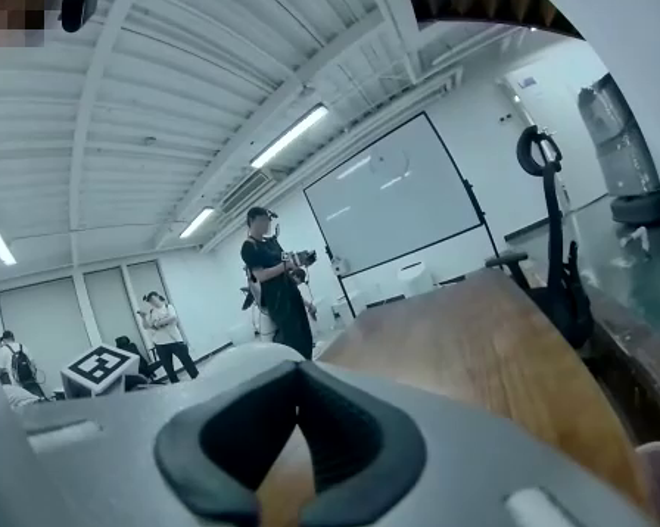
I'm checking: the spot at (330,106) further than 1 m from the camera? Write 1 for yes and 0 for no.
1
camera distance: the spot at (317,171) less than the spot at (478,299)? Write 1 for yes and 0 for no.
0
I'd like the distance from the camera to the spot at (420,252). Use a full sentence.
The distance between the lens and the spot at (420,252) is 3.11 m.
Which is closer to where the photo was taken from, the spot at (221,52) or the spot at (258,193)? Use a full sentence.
The nearer to the camera, of the spot at (221,52) and the spot at (258,193), is the spot at (221,52).
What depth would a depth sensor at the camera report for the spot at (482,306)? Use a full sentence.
The spot at (482,306) is at a depth of 0.55 m.
